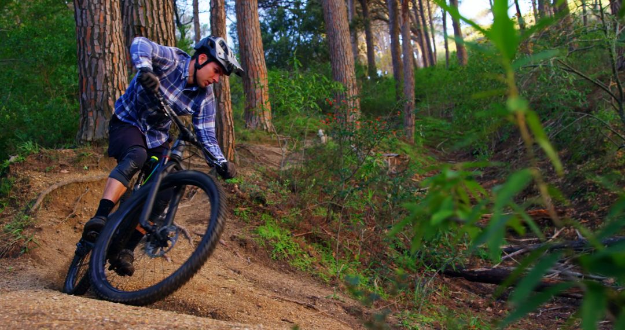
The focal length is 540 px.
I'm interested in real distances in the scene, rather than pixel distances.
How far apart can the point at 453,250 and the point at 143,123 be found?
4162mm

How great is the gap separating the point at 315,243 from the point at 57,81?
21.0 ft

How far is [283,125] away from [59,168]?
3656 millimetres

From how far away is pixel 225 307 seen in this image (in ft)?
13.2

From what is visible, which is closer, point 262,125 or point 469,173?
point 469,173

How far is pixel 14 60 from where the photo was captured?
10930 mm

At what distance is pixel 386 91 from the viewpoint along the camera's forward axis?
84.1ft

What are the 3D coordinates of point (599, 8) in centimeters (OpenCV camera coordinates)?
(407, -222, 767)

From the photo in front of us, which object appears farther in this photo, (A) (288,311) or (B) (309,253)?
(B) (309,253)

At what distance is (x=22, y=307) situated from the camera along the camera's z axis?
333cm

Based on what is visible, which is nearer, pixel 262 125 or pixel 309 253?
pixel 309 253

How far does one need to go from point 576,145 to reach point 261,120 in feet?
21.7

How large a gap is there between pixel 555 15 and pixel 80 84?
23.6ft

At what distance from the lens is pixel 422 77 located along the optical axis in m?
28.0

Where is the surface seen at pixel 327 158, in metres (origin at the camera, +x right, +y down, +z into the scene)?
(0.23, -0.10, 8.22)

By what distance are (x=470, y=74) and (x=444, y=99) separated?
5464mm

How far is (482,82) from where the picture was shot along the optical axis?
629 inches

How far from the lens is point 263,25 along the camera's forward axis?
28.6m

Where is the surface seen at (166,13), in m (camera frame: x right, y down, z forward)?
(-2.02, -2.09, 7.49)

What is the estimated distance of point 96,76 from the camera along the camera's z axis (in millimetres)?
7266

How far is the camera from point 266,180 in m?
8.10

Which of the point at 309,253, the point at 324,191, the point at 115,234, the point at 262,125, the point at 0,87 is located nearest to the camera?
the point at 115,234

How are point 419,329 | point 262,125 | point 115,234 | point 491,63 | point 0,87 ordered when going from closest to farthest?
point 115,234, point 419,329, point 0,87, point 262,125, point 491,63
